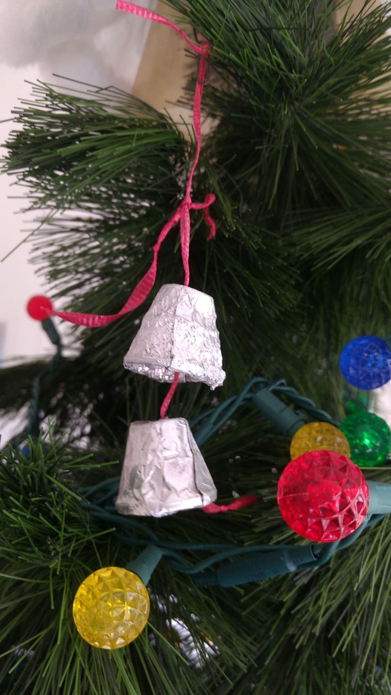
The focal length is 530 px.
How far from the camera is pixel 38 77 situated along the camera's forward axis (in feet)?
1.18

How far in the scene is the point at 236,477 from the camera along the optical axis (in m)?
0.35

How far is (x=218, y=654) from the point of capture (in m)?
0.31

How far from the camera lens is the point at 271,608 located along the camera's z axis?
1.03 feet

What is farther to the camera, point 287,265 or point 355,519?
point 287,265

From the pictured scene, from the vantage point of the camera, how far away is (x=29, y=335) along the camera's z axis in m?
0.82

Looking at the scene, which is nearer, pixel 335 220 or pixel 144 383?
pixel 335 220

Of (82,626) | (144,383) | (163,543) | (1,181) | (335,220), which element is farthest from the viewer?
(1,181)

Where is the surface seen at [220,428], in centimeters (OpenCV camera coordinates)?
(2, 6, 40)

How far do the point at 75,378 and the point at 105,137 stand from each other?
0.27 metres

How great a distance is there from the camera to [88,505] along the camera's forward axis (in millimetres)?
289

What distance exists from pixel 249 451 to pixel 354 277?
14 cm

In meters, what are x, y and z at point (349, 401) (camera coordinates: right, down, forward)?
(0.13, 0.05, 0.44)

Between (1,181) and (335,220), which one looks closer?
(335,220)

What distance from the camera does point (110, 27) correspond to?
344 millimetres

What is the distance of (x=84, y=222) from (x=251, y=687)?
327 millimetres

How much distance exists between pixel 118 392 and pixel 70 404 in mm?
55

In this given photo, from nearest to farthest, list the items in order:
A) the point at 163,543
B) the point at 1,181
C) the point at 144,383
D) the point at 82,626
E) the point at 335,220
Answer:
the point at 82,626, the point at 163,543, the point at 335,220, the point at 144,383, the point at 1,181

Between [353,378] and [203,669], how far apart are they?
0.19 meters

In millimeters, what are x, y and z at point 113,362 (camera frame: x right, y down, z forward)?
(-64, 12, 411)

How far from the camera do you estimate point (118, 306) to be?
417 mm

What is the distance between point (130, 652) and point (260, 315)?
0.23 meters

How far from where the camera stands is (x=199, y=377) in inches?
9.6
